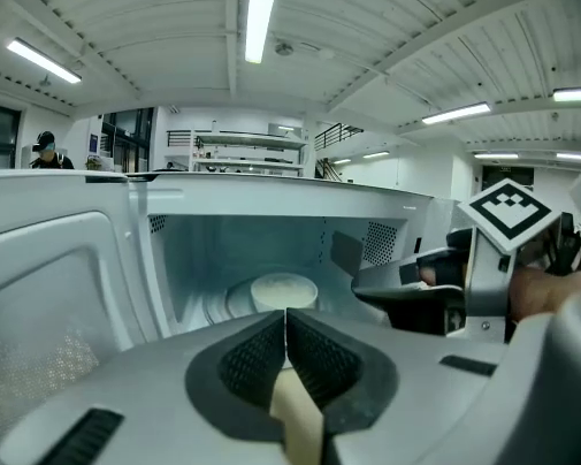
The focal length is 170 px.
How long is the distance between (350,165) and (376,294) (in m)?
7.229

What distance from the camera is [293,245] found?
1.455 feet

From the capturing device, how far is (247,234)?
1.347 ft

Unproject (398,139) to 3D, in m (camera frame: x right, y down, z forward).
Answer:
(3.052, -2.553, 4.056)

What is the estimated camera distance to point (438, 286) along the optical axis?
106 mm

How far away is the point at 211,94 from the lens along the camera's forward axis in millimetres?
2531

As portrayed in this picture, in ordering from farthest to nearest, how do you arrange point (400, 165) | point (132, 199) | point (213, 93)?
point (400, 165), point (213, 93), point (132, 199)

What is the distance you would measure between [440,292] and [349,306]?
0.699ft

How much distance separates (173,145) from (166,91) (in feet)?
13.354

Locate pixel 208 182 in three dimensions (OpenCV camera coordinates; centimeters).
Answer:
(-6.5, -4.0, 12.7)

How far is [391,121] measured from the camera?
347.0cm

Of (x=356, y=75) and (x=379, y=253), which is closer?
(x=379, y=253)

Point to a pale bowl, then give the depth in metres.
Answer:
(283, 292), 0.255 metres

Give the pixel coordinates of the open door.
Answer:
(21, 307)

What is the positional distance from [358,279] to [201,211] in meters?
0.165

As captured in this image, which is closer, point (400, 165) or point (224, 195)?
point (224, 195)

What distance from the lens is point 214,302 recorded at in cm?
28.2

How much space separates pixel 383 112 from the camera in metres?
3.097

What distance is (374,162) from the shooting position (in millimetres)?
5513
